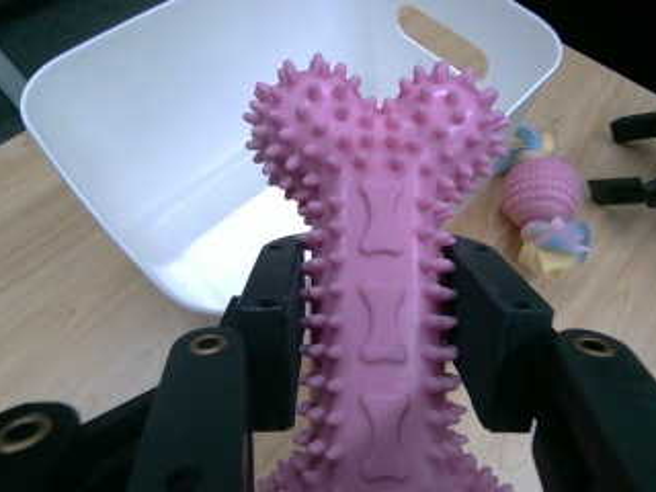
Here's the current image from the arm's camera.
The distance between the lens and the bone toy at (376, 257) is 3.1 in.
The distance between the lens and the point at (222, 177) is 14.3 in.
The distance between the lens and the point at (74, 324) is 12.2 in.
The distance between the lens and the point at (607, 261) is 13.9 in.
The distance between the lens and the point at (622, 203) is 14.1 in.
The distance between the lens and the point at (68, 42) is 54.5 in.
